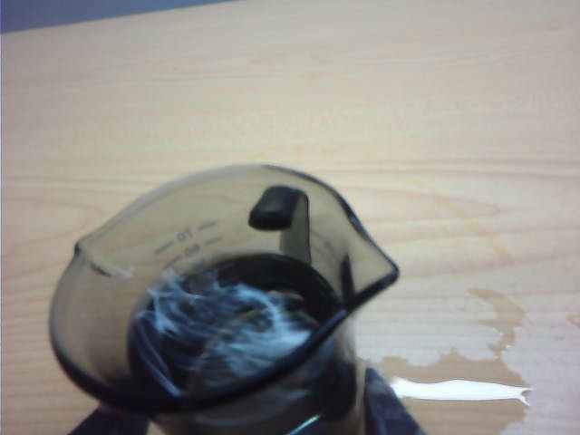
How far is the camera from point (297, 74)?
28.7 cm

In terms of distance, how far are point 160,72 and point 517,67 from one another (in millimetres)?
257

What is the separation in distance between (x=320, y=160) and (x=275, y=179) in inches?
0.98

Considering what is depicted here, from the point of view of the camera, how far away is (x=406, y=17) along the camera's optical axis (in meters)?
0.341

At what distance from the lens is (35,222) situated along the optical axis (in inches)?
7.90

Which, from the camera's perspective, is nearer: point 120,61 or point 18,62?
point 120,61

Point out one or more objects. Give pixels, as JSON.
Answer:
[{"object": "drained-looking measuring cup", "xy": [227, 271]}]

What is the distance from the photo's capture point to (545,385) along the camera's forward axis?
0.353 ft

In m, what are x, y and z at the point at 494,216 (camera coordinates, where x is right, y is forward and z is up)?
(0.075, 0.157, 0.000)

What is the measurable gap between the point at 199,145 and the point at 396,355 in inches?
6.37

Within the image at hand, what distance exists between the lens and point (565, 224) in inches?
5.83

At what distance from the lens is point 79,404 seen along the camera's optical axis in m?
0.125

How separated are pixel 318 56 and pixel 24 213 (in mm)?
217

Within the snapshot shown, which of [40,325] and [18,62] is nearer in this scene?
[40,325]

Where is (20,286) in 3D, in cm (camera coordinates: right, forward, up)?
(-11.1, 16.7, -2.9)

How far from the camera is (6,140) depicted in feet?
0.916

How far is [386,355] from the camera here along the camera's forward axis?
0.121m

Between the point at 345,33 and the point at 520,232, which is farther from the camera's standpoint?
the point at 345,33
